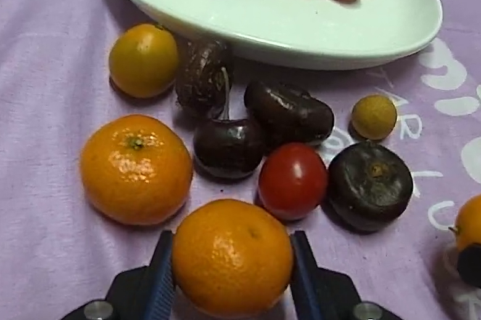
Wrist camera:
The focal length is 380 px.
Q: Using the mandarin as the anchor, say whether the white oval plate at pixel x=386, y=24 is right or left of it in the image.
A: right
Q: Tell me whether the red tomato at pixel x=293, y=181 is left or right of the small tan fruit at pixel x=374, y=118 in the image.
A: left
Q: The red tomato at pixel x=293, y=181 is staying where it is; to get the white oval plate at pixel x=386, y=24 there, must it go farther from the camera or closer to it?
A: closer
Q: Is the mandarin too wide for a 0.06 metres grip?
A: no
